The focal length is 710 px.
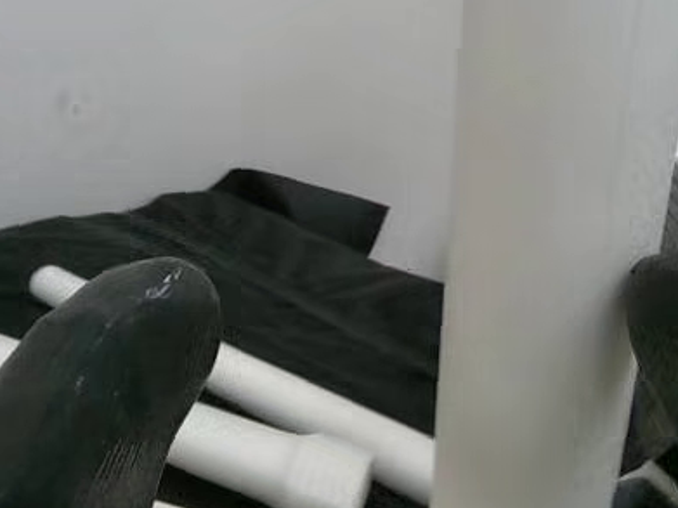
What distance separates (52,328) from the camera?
0.240 ft

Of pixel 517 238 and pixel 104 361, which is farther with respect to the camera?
pixel 517 238

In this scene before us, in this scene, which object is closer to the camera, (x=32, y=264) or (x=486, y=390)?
(x=486, y=390)

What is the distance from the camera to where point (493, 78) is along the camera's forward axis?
0.300 feet

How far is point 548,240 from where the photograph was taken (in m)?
0.094

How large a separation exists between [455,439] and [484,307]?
0.074 feet

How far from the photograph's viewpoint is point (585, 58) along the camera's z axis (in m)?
0.087

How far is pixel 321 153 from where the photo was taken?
82.4cm

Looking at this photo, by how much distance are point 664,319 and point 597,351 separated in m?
0.016

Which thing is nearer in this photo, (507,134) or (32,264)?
(507,134)

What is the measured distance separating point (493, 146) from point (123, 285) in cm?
5.0

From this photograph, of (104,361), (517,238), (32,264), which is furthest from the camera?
(32,264)

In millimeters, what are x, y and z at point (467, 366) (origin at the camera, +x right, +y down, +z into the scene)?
(19, 17, 103)

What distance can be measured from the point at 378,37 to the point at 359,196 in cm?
18.8

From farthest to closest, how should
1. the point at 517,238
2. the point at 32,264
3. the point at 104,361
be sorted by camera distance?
the point at 32,264 → the point at 517,238 → the point at 104,361

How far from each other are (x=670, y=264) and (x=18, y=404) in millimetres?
75

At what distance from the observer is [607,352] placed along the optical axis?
3.92 inches

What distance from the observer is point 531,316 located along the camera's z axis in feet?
0.319

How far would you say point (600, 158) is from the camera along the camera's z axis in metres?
0.091

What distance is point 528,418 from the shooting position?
10.1 cm

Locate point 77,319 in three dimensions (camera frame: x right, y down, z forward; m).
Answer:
(-0.027, 0.007, 0.074)

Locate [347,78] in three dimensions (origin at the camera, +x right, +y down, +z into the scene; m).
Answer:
(0.010, -0.202, 0.809)
